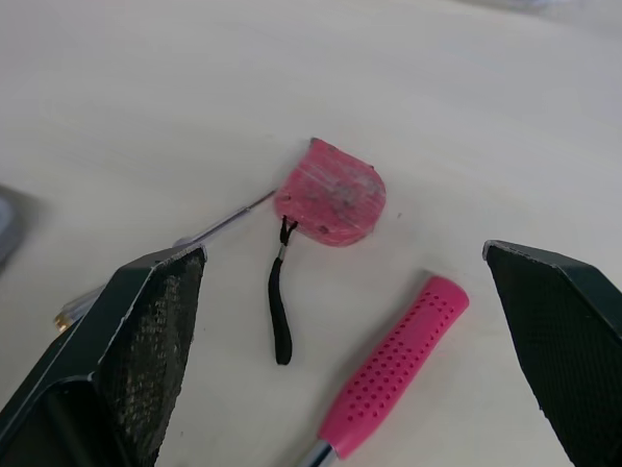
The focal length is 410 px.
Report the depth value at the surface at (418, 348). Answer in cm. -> ~19.0 cm
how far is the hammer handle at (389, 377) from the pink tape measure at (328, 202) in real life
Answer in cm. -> ~9.6 cm
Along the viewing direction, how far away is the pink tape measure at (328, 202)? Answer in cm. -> ~22.6 cm
